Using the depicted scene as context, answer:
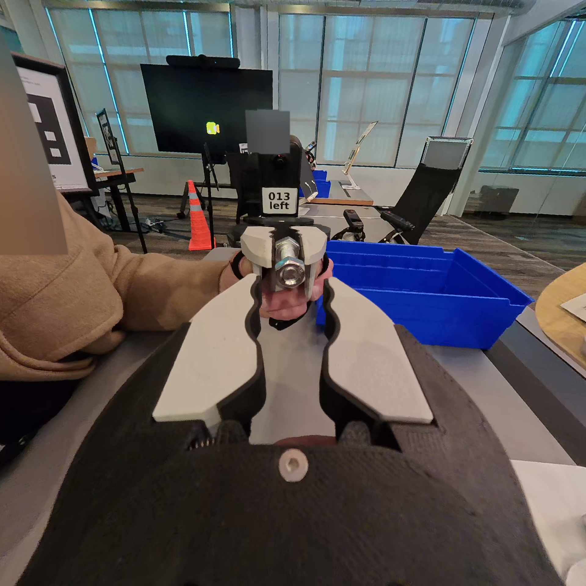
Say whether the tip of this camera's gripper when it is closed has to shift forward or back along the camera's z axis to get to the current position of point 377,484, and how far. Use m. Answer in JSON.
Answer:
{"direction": "back", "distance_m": 0.097}

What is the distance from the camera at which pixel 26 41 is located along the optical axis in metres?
3.65

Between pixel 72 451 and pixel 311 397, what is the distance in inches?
9.94

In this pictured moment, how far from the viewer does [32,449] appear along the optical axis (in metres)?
0.24

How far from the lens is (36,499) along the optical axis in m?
0.21

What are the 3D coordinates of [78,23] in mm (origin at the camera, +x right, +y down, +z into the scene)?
(-3309, -4156, 3789)

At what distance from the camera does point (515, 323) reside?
46.4 cm

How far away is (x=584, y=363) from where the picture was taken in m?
0.16

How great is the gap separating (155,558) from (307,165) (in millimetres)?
1846

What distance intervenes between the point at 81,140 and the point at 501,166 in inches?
241.68

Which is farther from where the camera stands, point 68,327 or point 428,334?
point 428,334

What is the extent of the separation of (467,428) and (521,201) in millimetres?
6448

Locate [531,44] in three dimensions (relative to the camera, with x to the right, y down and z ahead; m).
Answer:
(3.570, -3.717, 3.680)

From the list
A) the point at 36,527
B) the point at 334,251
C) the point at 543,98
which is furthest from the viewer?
the point at 543,98

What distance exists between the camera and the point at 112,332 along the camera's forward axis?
357 millimetres

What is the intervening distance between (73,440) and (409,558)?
13.59 inches

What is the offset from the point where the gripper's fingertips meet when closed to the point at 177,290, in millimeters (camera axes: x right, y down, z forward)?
(-164, 4, 201)

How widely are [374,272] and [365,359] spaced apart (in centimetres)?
49.7

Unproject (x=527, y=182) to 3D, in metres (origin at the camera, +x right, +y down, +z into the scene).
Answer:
(4.238, -2.002, 4.437)

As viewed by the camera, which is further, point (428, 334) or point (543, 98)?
point (543, 98)

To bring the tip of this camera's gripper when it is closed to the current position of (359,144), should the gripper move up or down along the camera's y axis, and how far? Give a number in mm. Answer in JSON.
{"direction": "up", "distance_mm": 1279}

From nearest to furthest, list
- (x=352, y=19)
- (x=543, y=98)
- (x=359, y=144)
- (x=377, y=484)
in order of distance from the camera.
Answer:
(x=377, y=484), (x=359, y=144), (x=352, y=19), (x=543, y=98)

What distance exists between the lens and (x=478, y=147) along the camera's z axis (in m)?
4.21

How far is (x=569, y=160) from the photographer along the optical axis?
4.39 metres

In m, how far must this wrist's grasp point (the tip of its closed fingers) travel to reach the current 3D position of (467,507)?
0.12

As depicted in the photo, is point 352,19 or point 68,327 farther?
point 352,19

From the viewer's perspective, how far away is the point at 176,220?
3.79 meters
